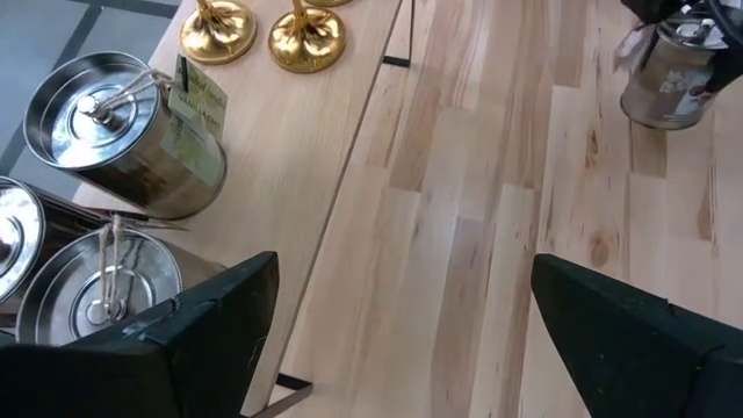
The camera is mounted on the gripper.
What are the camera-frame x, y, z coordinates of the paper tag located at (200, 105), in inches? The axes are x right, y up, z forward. (-4.4, 2.7, 9.4)
